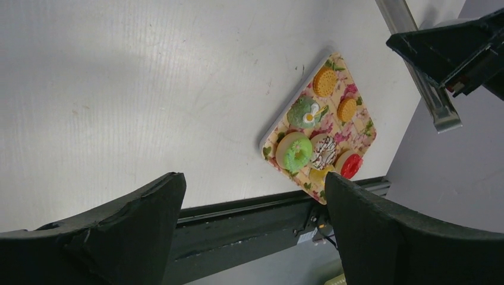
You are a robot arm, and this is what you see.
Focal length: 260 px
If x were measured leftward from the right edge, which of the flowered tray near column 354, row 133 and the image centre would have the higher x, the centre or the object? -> the centre
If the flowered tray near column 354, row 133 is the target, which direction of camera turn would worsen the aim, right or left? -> left
